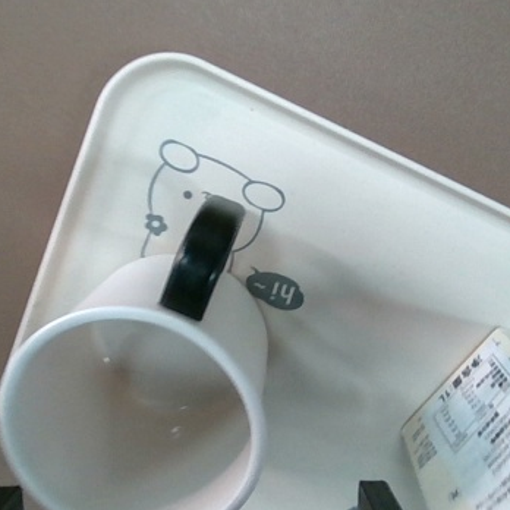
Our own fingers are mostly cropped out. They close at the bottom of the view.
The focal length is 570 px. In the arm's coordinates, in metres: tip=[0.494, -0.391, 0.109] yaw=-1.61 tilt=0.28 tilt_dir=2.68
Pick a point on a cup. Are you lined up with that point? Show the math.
Cup: at (135, 424)
Where the gripper would land: (235, 331)
Error right in the picture ≈ -0.048 m
Error up in the picture ≈ -0.044 m
Picture right, in the arm's axes = (cos(yaw), sin(yaw)) = (cos(-1.61), sin(-1.61)) = (-0.039, -0.999)
Picture up, in the arm's axes = (-sin(yaw), cos(yaw)) = (0.999, -0.039)
Move = error right × picture right + error up × picture up = -0.048 × (-0.039, -0.999) + (-0.044) × (0.999, -0.039) = (-0.042, 0.050) m
Target = tip + move = (0.494, -0.391) + (-0.042, 0.050) = (0.452, -0.341) m
Length of the move = √((-0.042)² + 0.050²) = 0.065 m
Lined up (within 0.02 m)? 0.065 ≥ 0.02, so no
